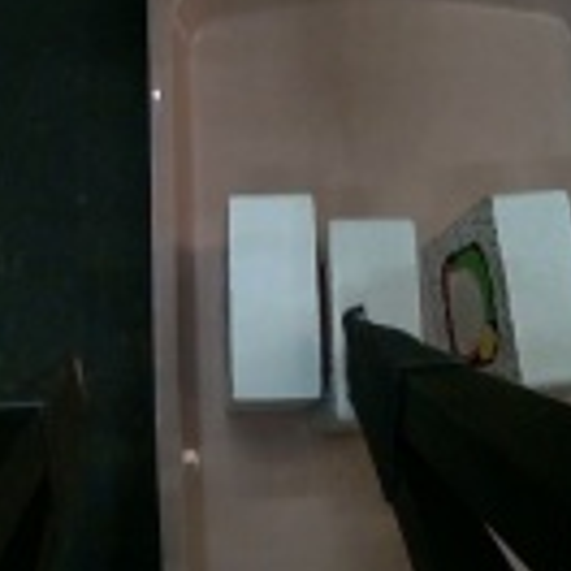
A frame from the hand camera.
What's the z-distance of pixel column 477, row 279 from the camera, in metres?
0.185 m
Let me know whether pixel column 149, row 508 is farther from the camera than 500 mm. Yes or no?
No
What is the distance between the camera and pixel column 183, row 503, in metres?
0.180 m
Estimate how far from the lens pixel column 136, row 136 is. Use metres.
0.194 m
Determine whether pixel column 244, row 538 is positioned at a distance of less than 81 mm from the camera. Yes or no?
No
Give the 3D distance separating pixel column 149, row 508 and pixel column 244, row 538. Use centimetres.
2.7 cm
